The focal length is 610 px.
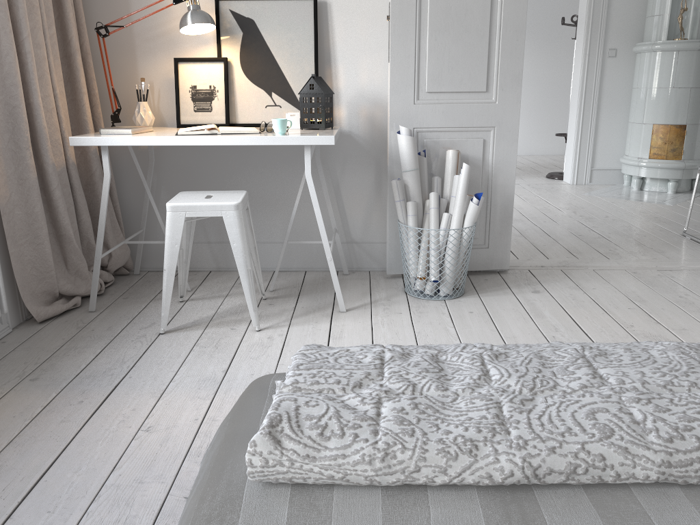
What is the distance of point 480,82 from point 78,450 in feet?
7.71

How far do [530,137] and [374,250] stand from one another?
20.6ft

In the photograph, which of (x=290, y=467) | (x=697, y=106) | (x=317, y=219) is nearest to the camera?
(x=290, y=467)

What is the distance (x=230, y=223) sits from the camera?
95.2 inches

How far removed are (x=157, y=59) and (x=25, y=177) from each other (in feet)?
3.14

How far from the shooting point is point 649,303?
2799mm

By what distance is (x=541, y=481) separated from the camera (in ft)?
2.08

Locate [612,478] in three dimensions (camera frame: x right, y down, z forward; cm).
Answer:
(28, 23, 63)

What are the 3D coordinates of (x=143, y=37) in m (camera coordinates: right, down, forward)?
(-1.02, -1.11, 3.01)

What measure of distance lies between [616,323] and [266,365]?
4.85 ft

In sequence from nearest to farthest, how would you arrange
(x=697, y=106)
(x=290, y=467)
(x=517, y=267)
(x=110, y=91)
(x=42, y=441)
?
(x=290, y=467) → (x=42, y=441) → (x=110, y=91) → (x=517, y=267) → (x=697, y=106)

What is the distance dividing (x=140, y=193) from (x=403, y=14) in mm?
1628

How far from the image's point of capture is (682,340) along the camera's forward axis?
2393 mm

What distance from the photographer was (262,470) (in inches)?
25.9

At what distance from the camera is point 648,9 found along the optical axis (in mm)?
5529

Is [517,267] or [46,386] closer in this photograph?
[46,386]

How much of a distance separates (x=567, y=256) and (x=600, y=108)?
3.05 metres

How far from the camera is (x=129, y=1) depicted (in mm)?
2970

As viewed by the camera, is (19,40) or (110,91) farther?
(110,91)

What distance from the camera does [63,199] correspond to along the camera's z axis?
8.57ft

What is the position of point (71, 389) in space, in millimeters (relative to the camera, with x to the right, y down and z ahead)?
(-931, 431, 2025)

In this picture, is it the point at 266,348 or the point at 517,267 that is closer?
the point at 266,348

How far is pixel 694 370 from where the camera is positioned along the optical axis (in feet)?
2.58
